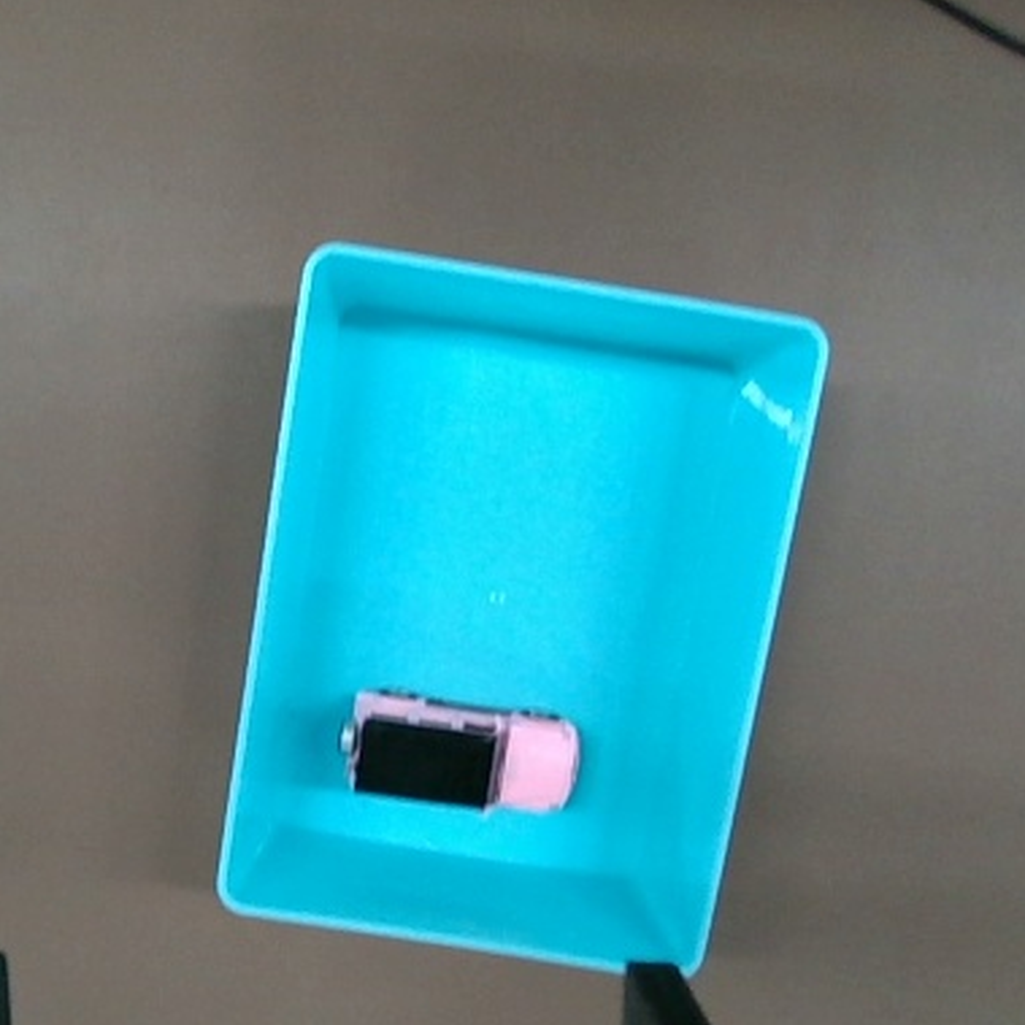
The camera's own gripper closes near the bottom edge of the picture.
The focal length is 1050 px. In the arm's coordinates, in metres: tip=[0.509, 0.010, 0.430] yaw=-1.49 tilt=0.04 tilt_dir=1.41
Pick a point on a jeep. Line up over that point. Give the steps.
Jeep: pixel (463, 755)
Where the gripper would land: (395, 624)
Offset right in the image ≈ 0.037 m
Offset up in the image ≈ -0.062 m
Image right, in the arm's axes = (cos(yaw), sin(yaw)) = (cos(-1.49), sin(-1.49)) = (0.081, -0.997)
Image up, in the arm's axes = (-sin(yaw), cos(yaw)) = (0.997, 0.081)
Move = offset right × image right + offset up × image up = 0.037 × (0.081, -0.997) + (-0.062) × (0.997, 0.081) = (-0.059, -0.042) m
New position = tip + move = (0.509, 0.010) + (-0.059, -0.042) = (0.450, -0.032) m
Distance to move = √((-0.059)² + (-0.042)²) = 0.072 m
Lined up already (within 0.02 m)? 0.072 ≥ 0.02, so no
